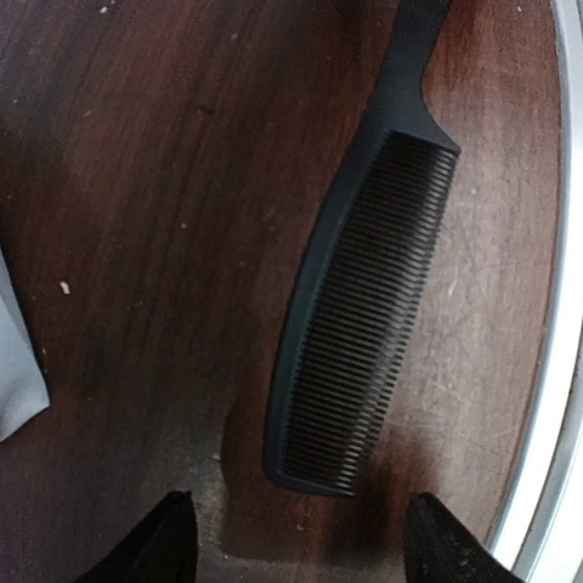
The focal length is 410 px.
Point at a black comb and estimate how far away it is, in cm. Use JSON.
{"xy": [367, 258], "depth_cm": 11.5}
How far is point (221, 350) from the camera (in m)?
0.118
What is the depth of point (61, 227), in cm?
12.6
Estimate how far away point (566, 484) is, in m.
0.104
